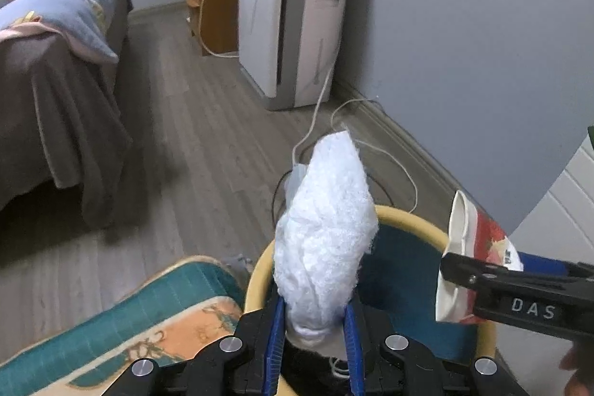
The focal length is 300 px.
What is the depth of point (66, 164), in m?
0.423
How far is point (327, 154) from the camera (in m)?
0.151
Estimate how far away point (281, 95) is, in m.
0.892
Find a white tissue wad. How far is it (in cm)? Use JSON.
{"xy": [326, 230], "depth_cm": 12.4}
